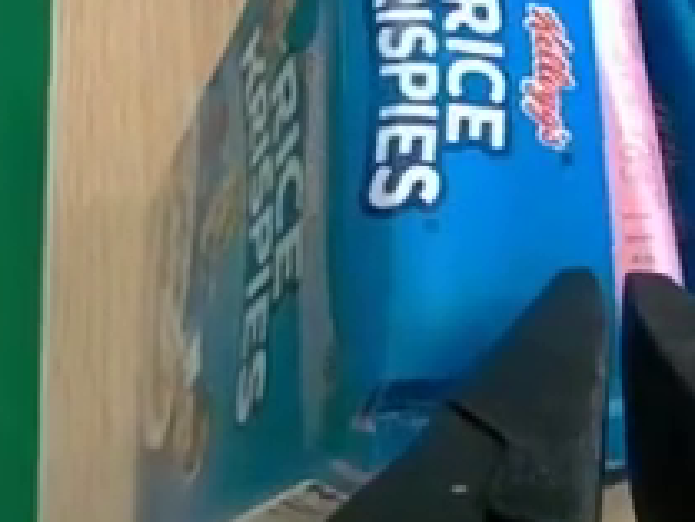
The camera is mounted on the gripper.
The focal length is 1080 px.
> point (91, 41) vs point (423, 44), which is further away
Point (91, 41).
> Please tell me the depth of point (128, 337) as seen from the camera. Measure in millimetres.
223 mm.
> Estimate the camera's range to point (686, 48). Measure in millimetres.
132 mm.
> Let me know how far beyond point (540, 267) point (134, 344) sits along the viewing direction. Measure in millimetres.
114 mm.
